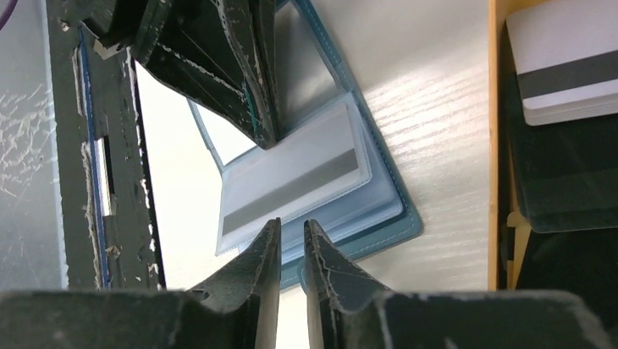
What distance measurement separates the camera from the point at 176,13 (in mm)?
164

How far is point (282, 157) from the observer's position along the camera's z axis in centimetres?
20.1

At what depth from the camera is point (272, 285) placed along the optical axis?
0.104m

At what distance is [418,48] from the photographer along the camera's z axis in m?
0.186

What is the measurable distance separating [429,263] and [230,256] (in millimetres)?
121

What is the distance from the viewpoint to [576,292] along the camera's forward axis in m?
0.126

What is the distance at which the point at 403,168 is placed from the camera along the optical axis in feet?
0.600

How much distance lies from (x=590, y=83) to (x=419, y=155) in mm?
71

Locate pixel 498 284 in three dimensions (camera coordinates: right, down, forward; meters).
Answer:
(0.070, 0.041, 0.136)

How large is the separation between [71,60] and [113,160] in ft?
0.413

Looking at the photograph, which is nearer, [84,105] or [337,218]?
[337,218]

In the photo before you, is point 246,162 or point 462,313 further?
point 246,162

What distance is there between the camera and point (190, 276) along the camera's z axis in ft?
0.802

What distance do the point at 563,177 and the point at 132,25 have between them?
0.192m

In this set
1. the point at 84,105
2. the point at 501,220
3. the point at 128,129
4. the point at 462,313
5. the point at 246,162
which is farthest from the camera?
the point at 84,105

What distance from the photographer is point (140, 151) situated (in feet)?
0.933

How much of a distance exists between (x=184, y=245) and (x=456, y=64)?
0.200 m

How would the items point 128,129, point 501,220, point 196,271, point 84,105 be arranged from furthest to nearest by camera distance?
point 84,105 → point 128,129 → point 196,271 → point 501,220

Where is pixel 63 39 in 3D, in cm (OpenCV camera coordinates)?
(-24.4, -13.4, 35.4)

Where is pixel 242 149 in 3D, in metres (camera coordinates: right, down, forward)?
(-0.042, -0.016, 0.232)

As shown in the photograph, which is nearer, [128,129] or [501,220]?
[501,220]

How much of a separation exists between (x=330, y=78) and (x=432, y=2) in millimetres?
62

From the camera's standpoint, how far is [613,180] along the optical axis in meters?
0.122
